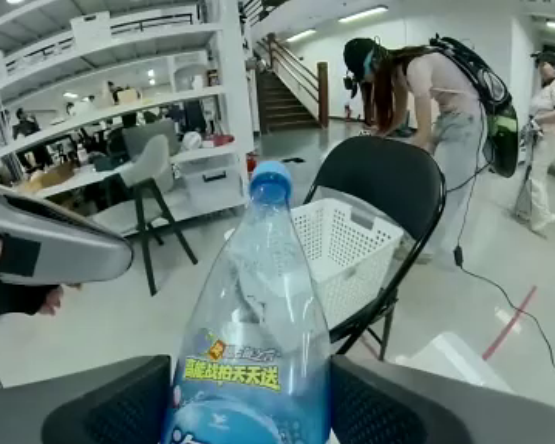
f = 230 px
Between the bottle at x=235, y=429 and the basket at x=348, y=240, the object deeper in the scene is the basket.
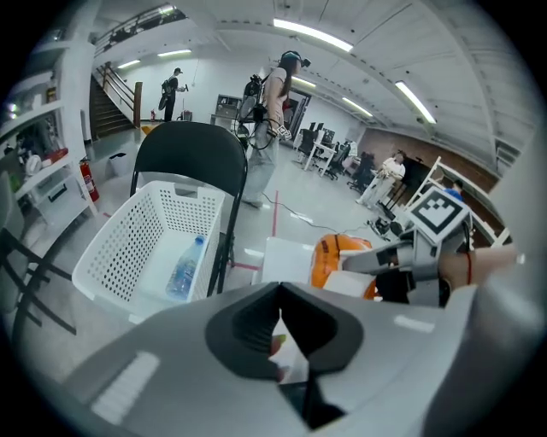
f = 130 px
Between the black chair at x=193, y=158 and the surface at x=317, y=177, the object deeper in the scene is the surface at x=317, y=177.
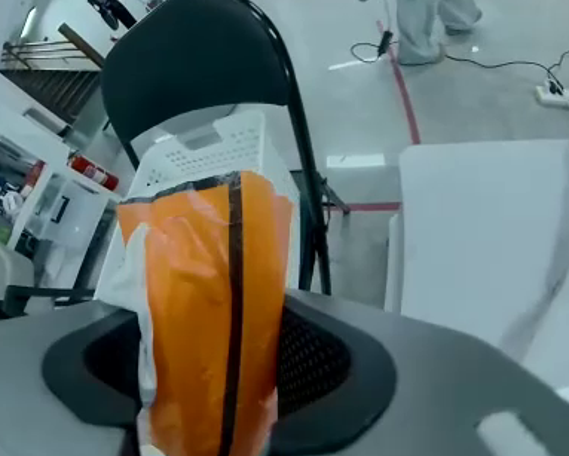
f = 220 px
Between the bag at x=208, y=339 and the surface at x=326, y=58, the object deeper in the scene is the surface at x=326, y=58.
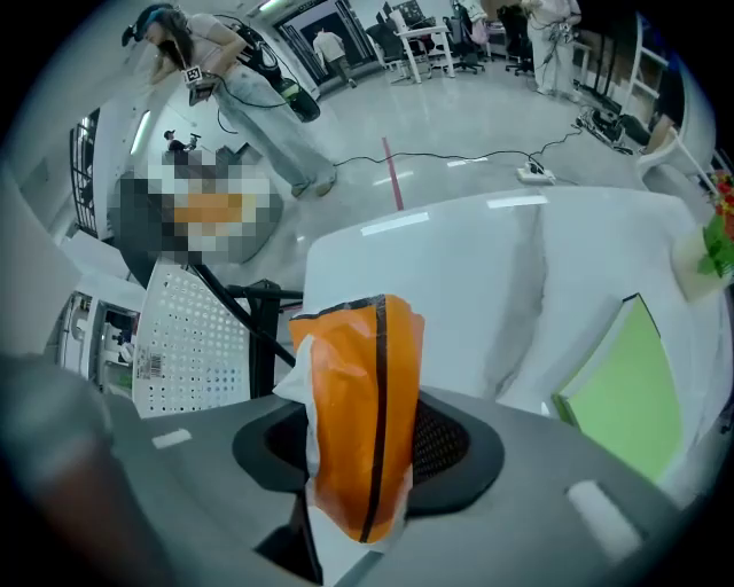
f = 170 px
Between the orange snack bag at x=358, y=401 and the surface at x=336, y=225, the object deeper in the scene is the surface at x=336, y=225.
